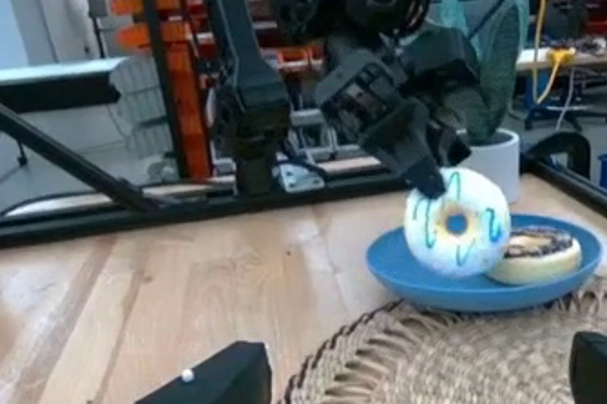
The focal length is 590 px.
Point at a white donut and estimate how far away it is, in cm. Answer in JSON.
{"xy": [455, 252], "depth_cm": 44.4}
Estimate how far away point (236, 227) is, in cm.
70.4
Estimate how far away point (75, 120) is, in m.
4.163
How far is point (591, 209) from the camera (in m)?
0.660
